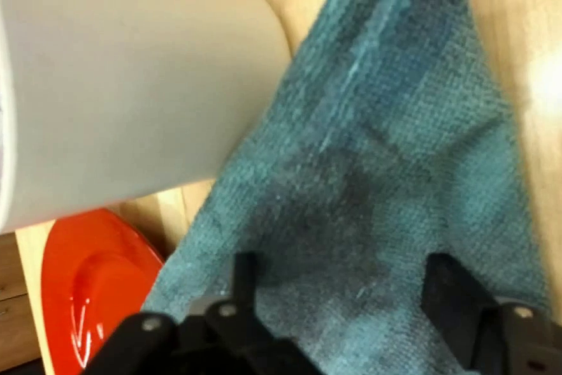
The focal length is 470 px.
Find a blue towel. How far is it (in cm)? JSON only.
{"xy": [352, 173], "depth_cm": 15.2}
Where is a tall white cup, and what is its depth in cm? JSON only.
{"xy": [129, 95], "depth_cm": 13.4}
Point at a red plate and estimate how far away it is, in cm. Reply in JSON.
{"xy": [94, 280], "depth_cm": 36.7}
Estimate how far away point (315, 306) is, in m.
0.172
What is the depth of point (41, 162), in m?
0.122
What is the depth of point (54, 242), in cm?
36.1
